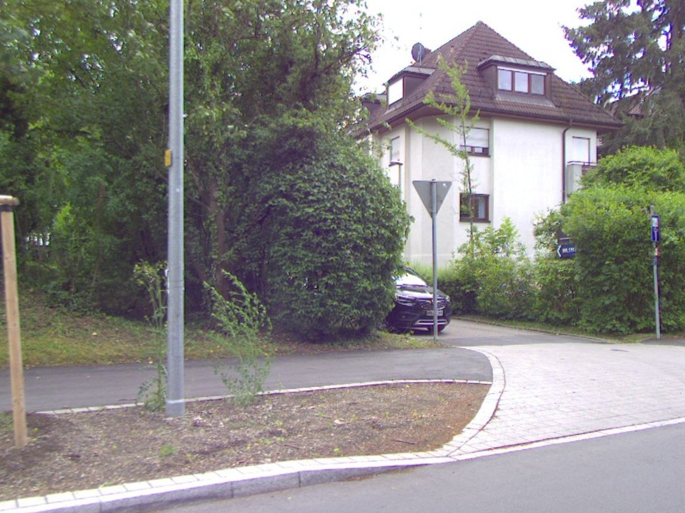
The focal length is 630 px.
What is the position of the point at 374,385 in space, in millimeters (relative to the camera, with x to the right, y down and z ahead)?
(394, 1546, 7797)

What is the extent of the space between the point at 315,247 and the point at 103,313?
3.76 meters

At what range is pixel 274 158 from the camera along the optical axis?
11103 millimetres

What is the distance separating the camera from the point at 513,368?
29.9 ft

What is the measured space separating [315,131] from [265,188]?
4.12ft

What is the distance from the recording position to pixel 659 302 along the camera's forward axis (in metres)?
16.8

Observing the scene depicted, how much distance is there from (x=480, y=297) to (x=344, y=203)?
10312 millimetres

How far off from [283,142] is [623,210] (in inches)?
366

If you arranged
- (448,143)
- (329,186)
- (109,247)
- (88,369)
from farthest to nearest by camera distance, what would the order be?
(448,143), (329,186), (109,247), (88,369)

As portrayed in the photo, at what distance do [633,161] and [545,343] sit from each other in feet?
39.5

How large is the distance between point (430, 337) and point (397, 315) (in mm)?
2228

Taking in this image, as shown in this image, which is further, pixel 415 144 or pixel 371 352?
pixel 415 144

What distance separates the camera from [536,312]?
18151 millimetres

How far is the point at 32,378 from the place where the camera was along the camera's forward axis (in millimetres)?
7271

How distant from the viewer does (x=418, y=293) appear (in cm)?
1453

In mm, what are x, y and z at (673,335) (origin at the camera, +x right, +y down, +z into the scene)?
(7943, 1821, 15420)

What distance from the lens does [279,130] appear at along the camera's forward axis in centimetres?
1088

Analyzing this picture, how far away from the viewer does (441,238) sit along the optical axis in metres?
26.6

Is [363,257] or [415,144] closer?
[363,257]

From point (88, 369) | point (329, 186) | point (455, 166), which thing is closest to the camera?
point (88, 369)

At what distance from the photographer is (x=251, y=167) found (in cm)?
1225

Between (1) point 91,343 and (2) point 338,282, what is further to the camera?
(2) point 338,282

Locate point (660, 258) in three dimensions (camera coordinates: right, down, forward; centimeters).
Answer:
(794, 6, 1609)
